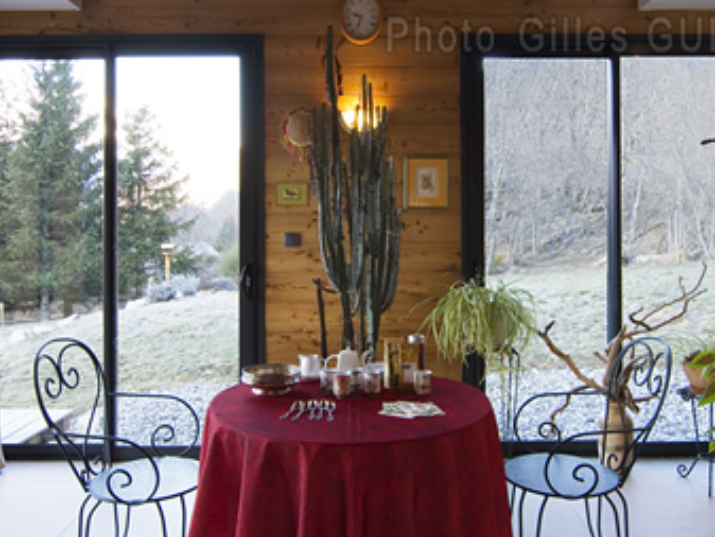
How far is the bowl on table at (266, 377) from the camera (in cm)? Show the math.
Edges: (240, 379), (299, 379)
Real size ≈ 22.1 cm
Size in pixels = 299 - 240 = 59 px
Focal length ≈ 680 px
Depth = focal length · real size / size in pixels = 680 · 22.1 / 59 = 254.7 cm
